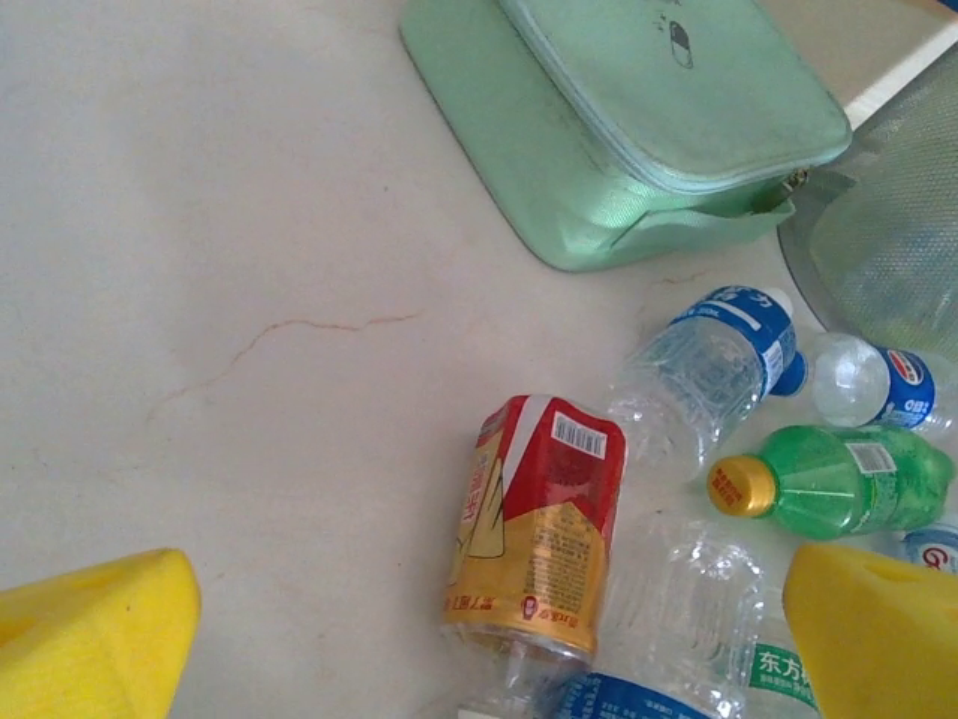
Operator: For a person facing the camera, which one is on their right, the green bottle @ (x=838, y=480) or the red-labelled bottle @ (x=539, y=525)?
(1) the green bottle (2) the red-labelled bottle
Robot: 2
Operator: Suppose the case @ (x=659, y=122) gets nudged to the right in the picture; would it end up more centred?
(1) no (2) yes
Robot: 1
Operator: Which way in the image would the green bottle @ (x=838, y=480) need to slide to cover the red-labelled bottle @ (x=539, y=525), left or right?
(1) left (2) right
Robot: 1
